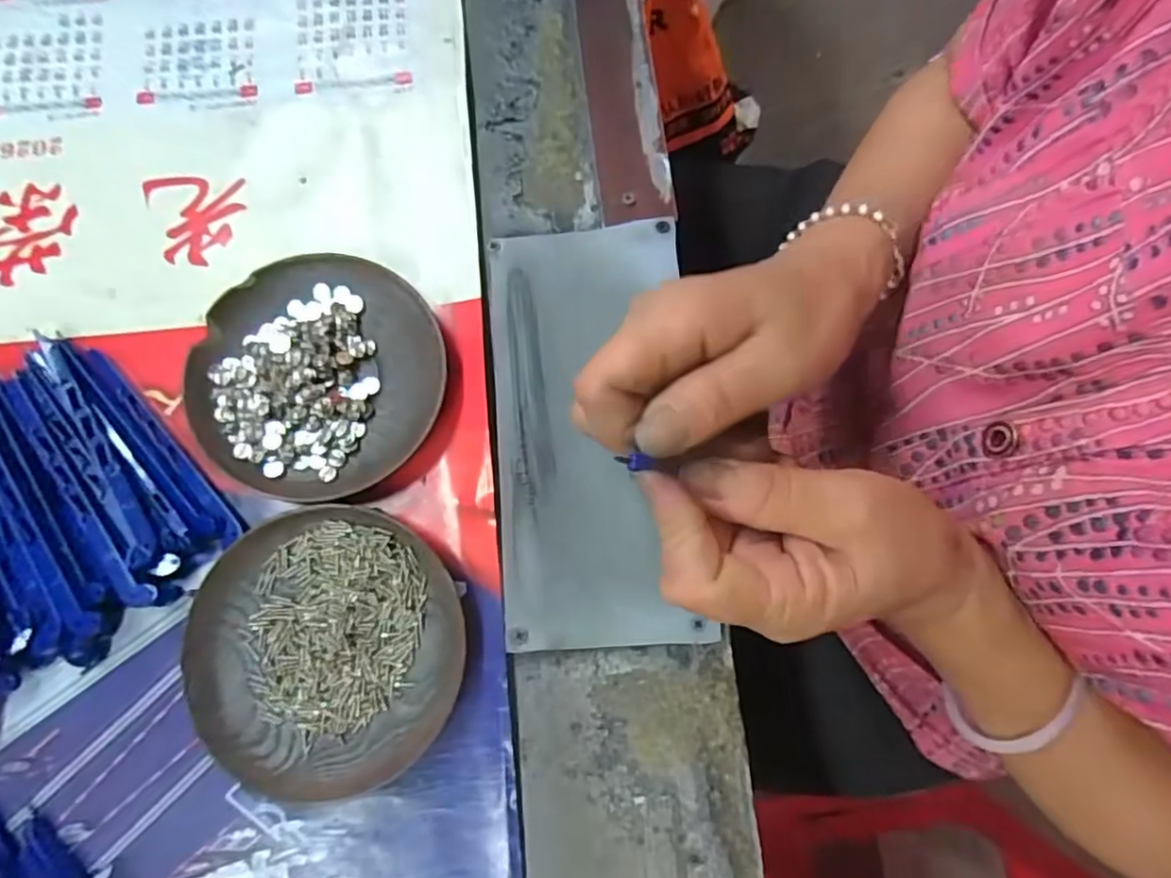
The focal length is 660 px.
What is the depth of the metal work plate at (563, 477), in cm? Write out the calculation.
Opposite edges: (587, 230), (614, 645)
Actual size: about 19.4 cm
Size in the image = sqrt((614 - 587)^2 + (645 - 230)^2) = 416 px
Distance = focal length * actual size / size in the image = 660 * 19.4 / 416 = 30.8 cm
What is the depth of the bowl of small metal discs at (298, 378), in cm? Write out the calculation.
Opposite edges: (183, 377), (447, 377)
Actual size: about 12.3 cm
Size in the image = 447 - 183 = 264 px
Distance = focal length * actual size / size in the image = 660 * 12.3 / 264 = 30.8 cm
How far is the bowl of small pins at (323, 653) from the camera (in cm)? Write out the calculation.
Opposite edges: (323, 505), (323, 801)
Actual size: about 12.8 cm
Size in the image = 801 - 505 = 296 px
Distance = focal length * actual size / size in the image = 660 * 12.8 / 296 = 28.5 cm
